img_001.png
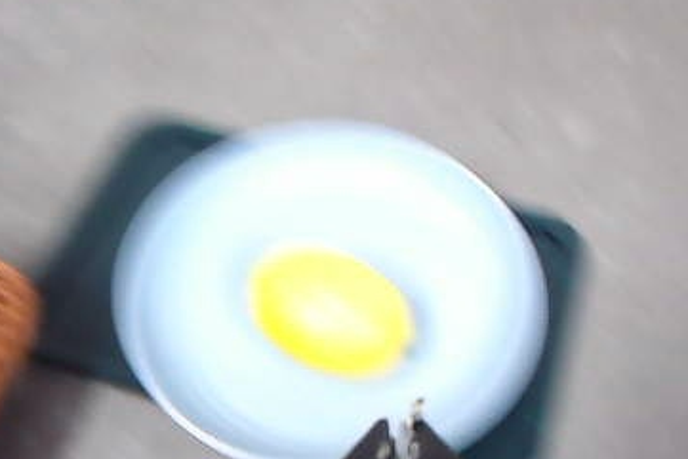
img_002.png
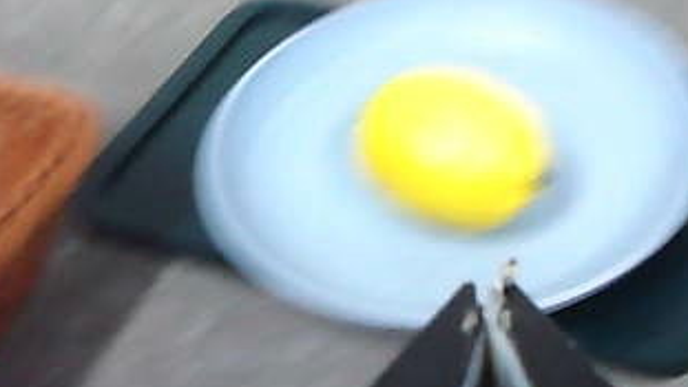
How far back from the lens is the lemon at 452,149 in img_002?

35.0 centimetres

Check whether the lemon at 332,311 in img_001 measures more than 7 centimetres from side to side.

no

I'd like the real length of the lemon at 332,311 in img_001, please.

7.9 centimetres

